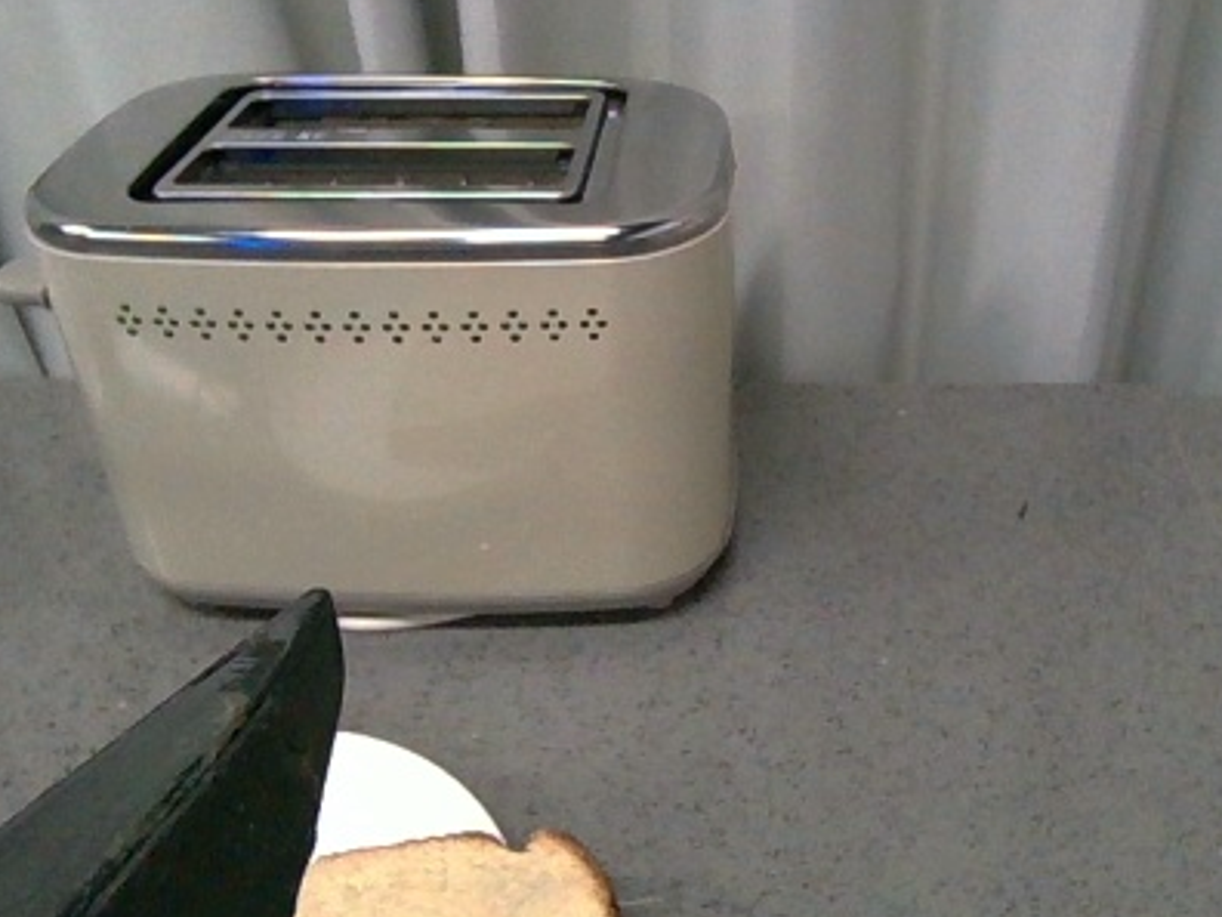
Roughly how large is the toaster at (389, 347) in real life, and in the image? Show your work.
Actual span ≈ 23.6 cm
Endpoints: (69, 347), (732, 347)
Span in pixels = 732 - 69 = 663 px
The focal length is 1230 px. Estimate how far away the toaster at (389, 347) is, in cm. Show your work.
Depth = focal length × actual span / span in pixels = 1230 × 23.6 / 663 = 43.8 cm
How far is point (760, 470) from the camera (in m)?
0.59
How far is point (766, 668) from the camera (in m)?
0.48
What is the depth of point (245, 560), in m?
0.48
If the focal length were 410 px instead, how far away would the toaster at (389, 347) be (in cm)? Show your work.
Depth = focal length × actual span / span in pixels = 410 × 23.6 / 663 = 14.6 cm
